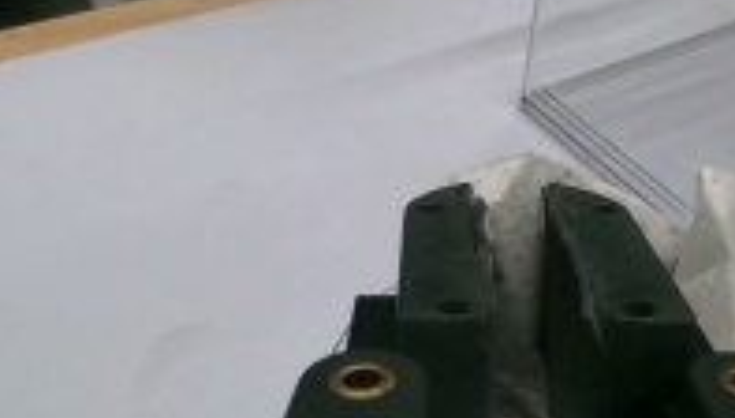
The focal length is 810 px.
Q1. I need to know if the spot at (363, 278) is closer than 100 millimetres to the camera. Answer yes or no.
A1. no

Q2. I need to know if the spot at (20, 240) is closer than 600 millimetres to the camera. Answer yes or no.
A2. yes

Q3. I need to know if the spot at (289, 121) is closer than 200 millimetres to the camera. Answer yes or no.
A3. no

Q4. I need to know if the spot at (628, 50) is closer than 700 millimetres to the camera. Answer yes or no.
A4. yes

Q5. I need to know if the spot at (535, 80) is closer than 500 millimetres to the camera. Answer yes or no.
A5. yes

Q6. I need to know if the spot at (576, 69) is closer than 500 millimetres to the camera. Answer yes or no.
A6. yes

